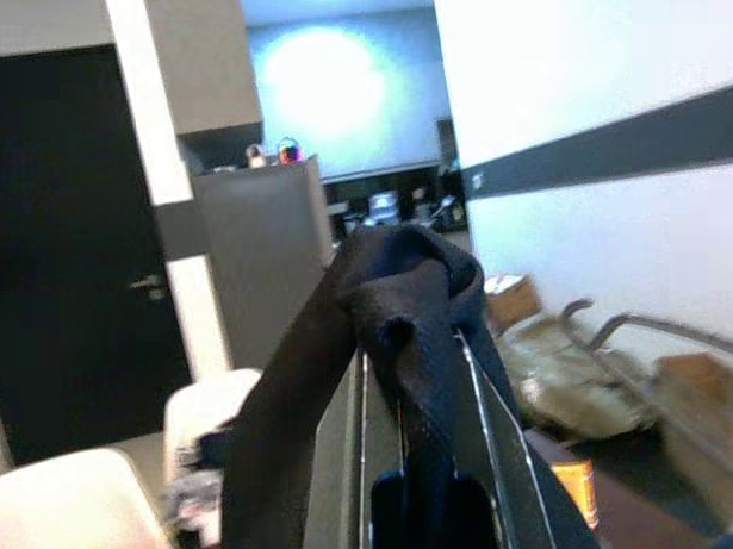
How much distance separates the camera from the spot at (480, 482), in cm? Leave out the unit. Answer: 6.4
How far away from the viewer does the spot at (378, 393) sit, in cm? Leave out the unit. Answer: 7.4
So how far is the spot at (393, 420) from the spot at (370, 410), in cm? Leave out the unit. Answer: 0.4
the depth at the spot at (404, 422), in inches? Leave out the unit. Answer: 2.8
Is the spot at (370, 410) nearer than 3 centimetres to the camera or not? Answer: no
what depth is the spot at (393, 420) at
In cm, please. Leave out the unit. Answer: 7.0
